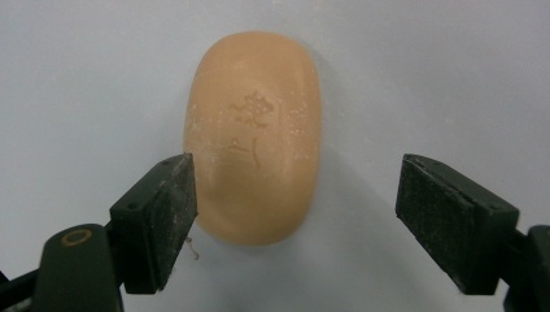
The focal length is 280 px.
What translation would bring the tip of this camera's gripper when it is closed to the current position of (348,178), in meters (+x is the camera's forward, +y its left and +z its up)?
(0.018, -0.025, -0.004)

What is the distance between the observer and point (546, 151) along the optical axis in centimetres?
12.6

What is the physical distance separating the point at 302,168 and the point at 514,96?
0.345 ft

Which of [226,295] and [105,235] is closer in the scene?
[105,235]

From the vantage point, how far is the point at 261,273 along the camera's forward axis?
13.1cm

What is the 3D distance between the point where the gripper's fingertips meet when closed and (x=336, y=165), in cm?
2.8

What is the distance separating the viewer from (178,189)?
0.081 metres

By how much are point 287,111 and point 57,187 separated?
0.396ft

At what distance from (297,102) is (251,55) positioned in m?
0.026

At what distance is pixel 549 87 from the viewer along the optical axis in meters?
0.127

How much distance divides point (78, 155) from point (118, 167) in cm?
2.2

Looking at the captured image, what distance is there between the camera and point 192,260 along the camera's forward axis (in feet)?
0.437

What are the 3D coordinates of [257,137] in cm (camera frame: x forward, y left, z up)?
(10.8, 0.6, 0.7)

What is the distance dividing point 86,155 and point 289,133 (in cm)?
10.4

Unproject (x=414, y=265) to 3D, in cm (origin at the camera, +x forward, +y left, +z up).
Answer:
(12.7, -6.3, -5.0)

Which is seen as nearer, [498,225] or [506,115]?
[498,225]

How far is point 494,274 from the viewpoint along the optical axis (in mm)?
65

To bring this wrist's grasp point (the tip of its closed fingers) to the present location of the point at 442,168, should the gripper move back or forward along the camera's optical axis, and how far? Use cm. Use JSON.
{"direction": "back", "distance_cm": 3.0}

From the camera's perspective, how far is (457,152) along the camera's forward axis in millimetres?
128

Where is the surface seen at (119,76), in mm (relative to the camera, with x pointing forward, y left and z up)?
(139, 77, 39)

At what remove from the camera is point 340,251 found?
0.425 feet

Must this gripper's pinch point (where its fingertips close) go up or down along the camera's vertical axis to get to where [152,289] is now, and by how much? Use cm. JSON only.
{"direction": "down", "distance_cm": 2.6}

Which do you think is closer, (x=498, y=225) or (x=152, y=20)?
(x=498, y=225)

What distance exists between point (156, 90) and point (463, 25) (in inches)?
5.88

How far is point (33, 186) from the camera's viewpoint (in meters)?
0.139
